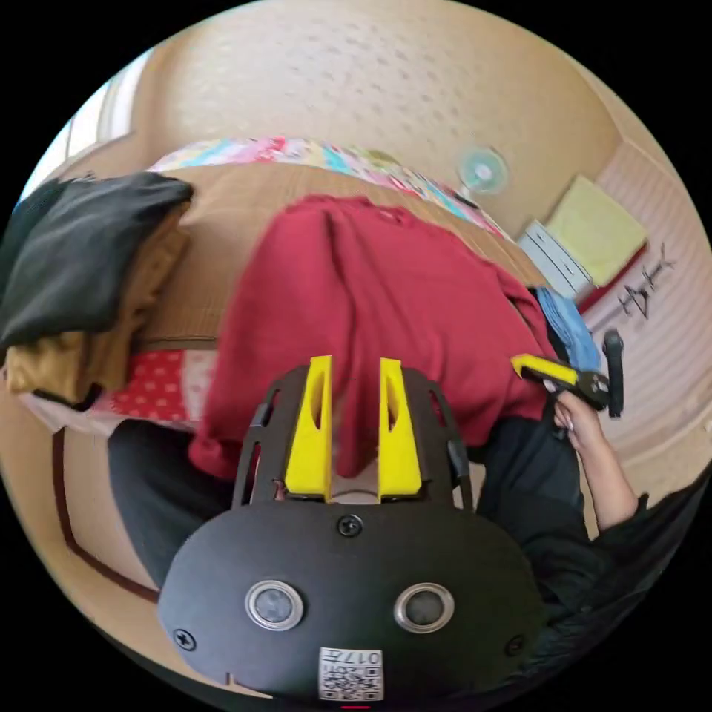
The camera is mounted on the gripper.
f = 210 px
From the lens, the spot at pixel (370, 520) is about 2 inches away.
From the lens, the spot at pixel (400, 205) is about 25 inches away.
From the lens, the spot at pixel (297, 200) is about 16 inches away.
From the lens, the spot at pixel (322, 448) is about 3 inches away.
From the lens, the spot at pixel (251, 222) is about 12 inches away.
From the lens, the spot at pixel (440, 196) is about 39 inches away.
